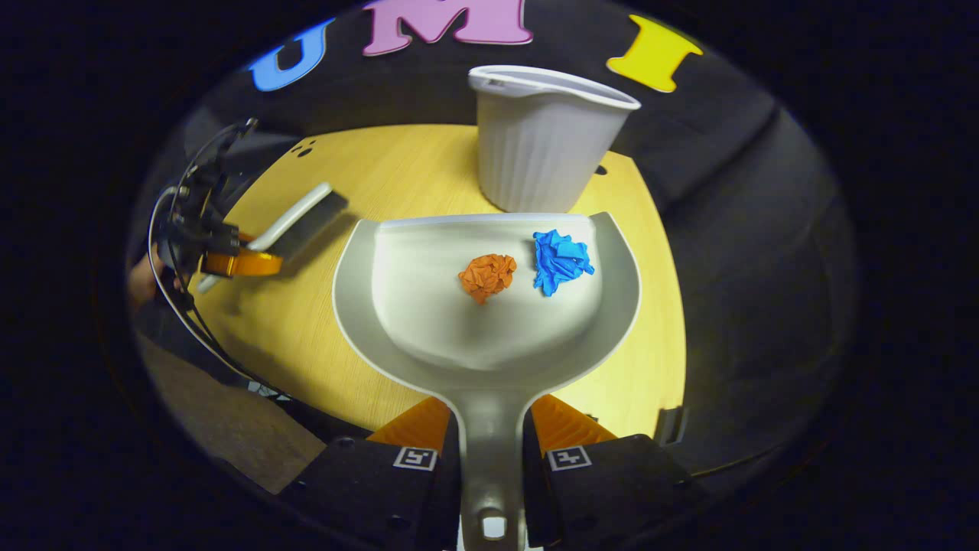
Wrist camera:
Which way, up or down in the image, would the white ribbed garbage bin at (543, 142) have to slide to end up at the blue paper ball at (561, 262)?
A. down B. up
A. down
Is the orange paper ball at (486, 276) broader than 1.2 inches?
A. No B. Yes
B. Yes
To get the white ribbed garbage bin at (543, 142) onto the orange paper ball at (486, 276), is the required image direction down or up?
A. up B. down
B. down
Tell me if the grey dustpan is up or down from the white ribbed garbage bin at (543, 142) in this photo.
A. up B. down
B. down
